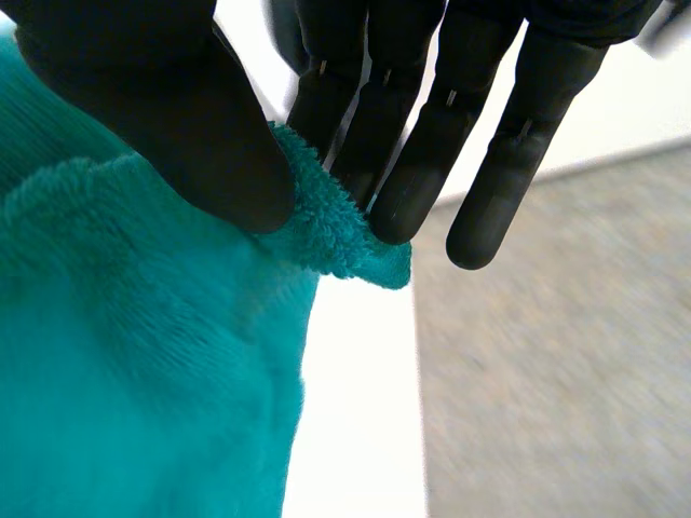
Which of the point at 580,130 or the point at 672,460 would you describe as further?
the point at 580,130

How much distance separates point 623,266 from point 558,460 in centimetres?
32.1

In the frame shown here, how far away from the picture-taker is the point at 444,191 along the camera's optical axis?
2.835ft

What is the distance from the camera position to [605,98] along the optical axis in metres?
0.685

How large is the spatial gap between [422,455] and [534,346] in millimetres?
237

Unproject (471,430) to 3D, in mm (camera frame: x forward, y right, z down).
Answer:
(620, 190, 256)

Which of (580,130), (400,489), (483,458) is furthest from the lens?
(580,130)

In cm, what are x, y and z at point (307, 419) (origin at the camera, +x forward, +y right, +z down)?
(31.6, -2.6, 12.2)

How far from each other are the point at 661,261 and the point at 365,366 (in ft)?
1.695

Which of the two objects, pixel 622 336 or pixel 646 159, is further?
pixel 646 159

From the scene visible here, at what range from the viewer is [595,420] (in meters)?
0.564

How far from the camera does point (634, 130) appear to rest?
73.3 cm

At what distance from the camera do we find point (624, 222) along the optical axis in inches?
27.99

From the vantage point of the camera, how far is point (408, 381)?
0.634 meters

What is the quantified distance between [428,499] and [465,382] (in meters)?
0.176

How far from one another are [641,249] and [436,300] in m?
0.335

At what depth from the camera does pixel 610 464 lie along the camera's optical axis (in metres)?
0.530

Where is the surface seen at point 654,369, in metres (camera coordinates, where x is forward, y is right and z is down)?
(0.570, 0.424, 0.155)

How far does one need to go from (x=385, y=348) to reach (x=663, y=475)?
0.361 m

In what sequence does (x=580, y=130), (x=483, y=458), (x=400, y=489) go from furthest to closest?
(x=580, y=130) > (x=483, y=458) > (x=400, y=489)

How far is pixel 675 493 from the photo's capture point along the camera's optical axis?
492mm

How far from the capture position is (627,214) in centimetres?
71.7

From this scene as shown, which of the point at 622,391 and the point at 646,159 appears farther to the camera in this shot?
the point at 646,159
